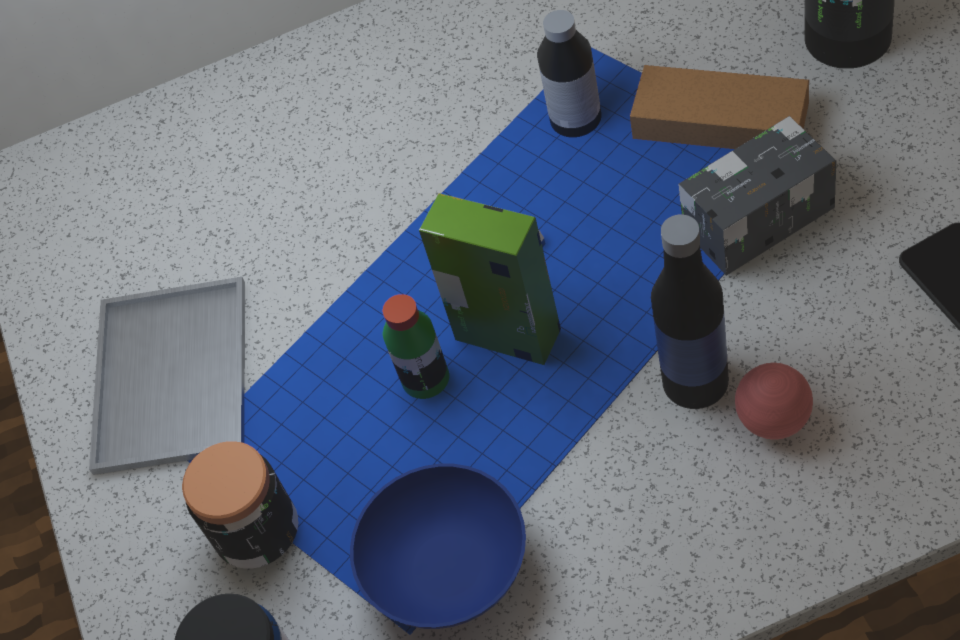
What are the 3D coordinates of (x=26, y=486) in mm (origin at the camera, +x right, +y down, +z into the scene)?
(-745, 273, 2603)

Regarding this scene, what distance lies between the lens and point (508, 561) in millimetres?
1347

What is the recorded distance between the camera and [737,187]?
4.768ft

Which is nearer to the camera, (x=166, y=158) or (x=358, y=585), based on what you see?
(x=358, y=585)

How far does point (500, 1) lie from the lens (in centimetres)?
173.9

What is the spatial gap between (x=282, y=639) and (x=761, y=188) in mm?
592

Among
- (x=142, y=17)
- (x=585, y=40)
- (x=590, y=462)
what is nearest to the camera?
(x=590, y=462)

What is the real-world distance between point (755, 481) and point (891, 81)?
469 millimetres

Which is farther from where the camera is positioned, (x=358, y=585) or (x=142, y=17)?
(x=142, y=17)

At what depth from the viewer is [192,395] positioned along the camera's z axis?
1.513 meters

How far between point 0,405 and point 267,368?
1333mm

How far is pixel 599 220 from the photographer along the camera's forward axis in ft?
5.086

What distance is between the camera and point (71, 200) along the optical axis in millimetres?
1683

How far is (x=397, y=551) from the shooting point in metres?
1.380

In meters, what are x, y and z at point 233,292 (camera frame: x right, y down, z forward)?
(-0.245, -0.027, 1.573)

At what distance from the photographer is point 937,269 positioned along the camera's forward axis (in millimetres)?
1449

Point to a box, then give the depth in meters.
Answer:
(759, 194), 1.445 meters

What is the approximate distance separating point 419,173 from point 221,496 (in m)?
0.446
